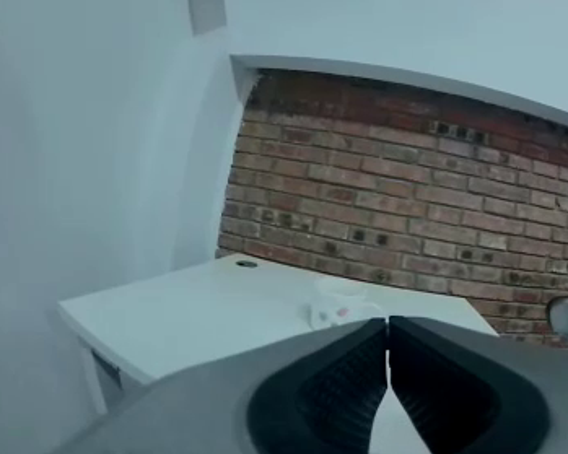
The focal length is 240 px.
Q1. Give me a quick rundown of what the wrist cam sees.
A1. The gripper's dark fingers are in the foreground, pointing toward a white desk with a small white object on it. Behind the desk is a brick wall, with plain white walls to the left and above.

Q2. From the camera, how far is the point at (x=327, y=311)?
A2. 418 millimetres

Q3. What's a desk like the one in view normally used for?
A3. Working or writing at

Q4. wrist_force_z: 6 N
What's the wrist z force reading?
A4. 6 N

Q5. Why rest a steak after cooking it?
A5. Resting lets the juices settle so less runs out when you cut it.

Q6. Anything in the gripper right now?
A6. No, the gripper doesn't appear to be holding anything.

